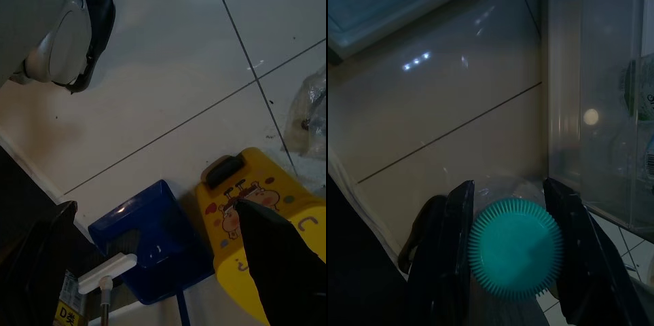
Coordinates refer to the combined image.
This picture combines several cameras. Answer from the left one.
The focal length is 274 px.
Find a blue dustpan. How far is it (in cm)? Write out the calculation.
Position in the image: (149, 238)
Edges: (123, 203), (179, 288)
Apparent size = sqrt((179 - 123)^2 + (288 - 203)^2) = 102 px
Actual size: about 26.7 cm
Depth = focal length * actual size / apparent size = 274 * 26.7 / 102 = 71.7 cm
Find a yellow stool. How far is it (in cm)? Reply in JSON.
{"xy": [317, 239], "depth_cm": 43.4}
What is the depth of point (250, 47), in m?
0.59
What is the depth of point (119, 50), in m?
0.59
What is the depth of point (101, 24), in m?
0.53
